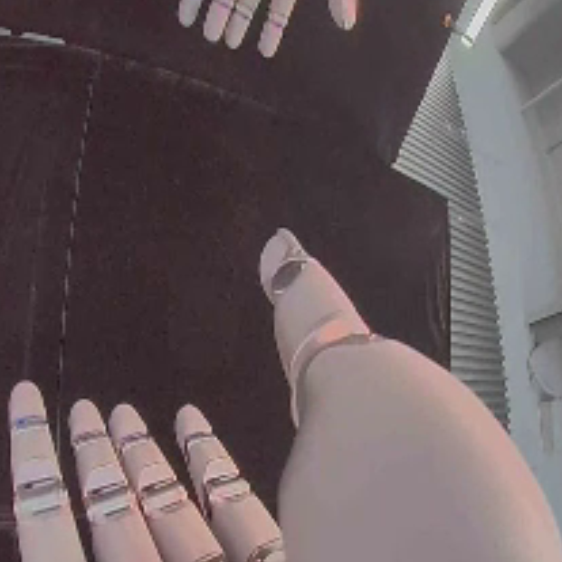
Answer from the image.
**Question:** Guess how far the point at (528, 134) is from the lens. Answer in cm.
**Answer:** 229.0 centimetres

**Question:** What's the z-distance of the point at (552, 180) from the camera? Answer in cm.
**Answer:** 230.9 centimetres

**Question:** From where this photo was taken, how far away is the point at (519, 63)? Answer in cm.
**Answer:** 231.9 centimetres

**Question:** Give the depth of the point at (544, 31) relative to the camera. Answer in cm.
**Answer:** 210.3 centimetres

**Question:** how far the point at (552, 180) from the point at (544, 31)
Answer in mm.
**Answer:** 923 millimetres

